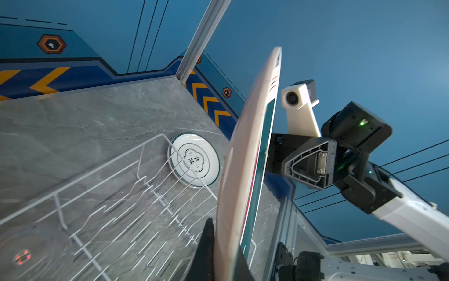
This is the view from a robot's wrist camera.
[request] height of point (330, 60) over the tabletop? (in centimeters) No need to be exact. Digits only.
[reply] 43
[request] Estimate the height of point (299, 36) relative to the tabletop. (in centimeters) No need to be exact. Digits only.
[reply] 41
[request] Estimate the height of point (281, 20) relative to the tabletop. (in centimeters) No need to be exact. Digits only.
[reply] 40
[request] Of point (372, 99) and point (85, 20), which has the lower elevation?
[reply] point (85, 20)
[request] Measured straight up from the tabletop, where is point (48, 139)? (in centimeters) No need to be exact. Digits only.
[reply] 0
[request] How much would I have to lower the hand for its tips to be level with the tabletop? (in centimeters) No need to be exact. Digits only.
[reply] 33
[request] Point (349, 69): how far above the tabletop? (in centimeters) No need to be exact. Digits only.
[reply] 45
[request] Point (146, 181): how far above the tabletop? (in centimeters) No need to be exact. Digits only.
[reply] 0
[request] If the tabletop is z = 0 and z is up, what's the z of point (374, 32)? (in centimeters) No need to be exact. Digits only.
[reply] 53
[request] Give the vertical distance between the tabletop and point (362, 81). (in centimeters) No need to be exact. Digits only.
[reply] 45
